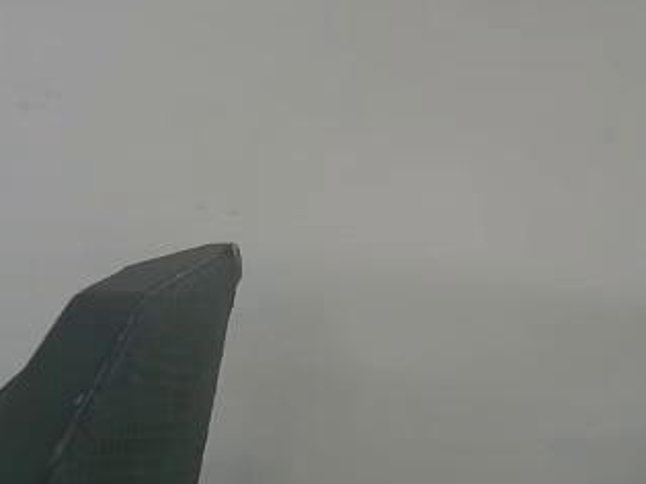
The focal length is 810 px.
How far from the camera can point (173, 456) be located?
0.268 ft

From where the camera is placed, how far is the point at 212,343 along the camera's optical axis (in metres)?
0.094

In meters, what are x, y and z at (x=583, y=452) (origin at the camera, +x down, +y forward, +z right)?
(0.028, 0.102, 0.034)

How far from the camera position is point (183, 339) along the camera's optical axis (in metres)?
0.086

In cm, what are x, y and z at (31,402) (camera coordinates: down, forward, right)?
(1.3, 6.8, -2.3)

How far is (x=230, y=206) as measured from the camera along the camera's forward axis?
14.6 cm

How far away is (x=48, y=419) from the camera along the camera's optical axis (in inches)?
2.61

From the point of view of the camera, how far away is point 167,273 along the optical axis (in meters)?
0.087

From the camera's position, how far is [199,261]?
94mm

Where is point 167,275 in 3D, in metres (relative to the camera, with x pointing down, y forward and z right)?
(0.003, 0.086, -0.015)

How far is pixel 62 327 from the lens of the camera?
0.248ft

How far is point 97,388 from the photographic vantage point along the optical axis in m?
0.068
